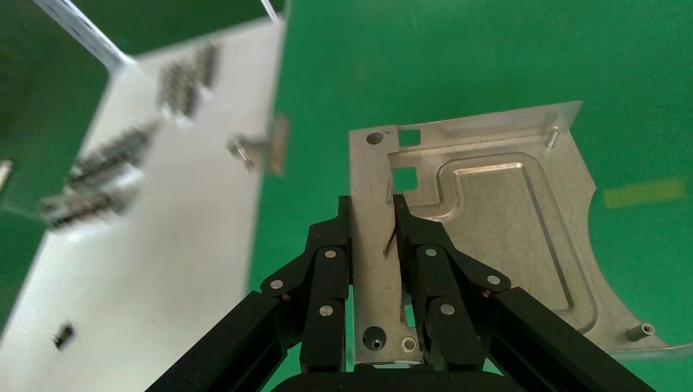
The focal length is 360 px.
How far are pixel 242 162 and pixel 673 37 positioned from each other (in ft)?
1.757

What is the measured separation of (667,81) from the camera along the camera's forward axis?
31.0cm

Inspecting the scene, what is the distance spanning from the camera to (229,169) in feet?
1.865

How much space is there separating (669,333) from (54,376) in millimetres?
695

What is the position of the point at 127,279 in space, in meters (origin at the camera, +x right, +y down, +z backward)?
(-0.329, 0.119, -0.529)

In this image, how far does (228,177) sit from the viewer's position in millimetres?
562

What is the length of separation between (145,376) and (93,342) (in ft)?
0.370

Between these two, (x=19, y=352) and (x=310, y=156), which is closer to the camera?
(x=310, y=156)

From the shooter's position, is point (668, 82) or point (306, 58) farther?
point (306, 58)

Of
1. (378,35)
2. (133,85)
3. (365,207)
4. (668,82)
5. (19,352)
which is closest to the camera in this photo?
(365,207)

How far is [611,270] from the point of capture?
26.1cm

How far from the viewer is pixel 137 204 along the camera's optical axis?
0.593 m

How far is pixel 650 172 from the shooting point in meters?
0.283

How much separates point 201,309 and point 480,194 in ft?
1.360

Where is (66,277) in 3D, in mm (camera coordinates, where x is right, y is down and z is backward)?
(-454, 125, -569)

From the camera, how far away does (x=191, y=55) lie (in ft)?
2.418

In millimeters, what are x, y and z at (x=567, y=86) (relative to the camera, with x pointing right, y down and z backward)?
(207, -107, -332)

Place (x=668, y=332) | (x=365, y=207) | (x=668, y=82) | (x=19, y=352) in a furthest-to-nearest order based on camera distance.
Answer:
(x=19, y=352), (x=668, y=82), (x=668, y=332), (x=365, y=207)

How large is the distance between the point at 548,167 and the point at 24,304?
2.502 ft

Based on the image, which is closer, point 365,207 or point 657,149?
point 365,207

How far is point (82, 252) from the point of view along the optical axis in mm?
583

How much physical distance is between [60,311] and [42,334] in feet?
0.126

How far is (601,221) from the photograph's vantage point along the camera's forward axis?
277 millimetres
